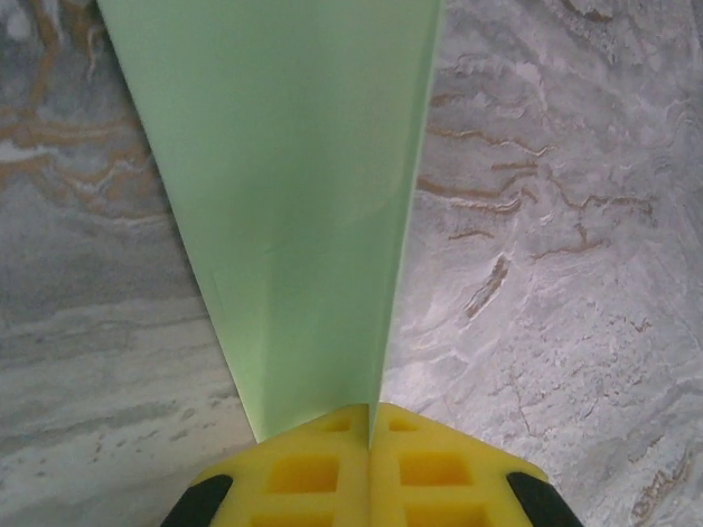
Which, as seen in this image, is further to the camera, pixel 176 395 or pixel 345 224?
pixel 345 224

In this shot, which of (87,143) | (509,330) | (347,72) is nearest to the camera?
(87,143)

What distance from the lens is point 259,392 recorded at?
0.301ft

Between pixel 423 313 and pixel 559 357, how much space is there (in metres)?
0.061

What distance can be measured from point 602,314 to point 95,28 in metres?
0.172

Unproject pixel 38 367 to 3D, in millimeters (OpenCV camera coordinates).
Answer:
(-52, 17, 73)

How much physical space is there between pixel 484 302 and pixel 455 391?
27mm

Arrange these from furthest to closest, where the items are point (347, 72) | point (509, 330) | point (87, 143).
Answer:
point (509, 330) → point (347, 72) → point (87, 143)

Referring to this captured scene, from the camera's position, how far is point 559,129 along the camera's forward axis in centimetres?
15.2

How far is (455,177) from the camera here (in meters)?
0.124

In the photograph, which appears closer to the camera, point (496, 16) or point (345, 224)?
point (345, 224)

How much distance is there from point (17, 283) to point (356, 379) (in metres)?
0.069

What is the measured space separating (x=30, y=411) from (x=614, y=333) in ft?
0.579

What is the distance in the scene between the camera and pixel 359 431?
7.7 cm

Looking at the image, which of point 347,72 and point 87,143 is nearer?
point 87,143

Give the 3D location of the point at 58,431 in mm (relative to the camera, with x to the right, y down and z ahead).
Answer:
(-49, 28, 74)

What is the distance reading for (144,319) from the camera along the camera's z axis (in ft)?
0.268

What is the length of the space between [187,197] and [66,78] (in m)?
0.028

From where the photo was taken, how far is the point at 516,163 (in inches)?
5.46

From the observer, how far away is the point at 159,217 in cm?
8.4

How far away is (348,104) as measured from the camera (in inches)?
4.11

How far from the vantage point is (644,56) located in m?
0.187

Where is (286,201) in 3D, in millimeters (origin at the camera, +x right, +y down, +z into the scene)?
(-14, -13, 97)
